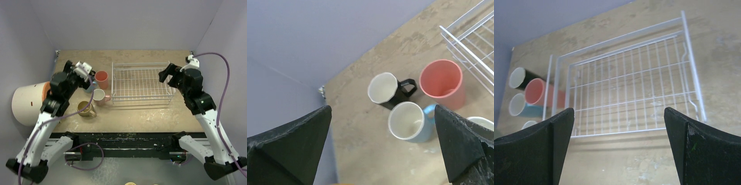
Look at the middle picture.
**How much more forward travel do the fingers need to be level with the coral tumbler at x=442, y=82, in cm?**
19.1 centimeters

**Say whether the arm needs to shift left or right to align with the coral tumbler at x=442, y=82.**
right

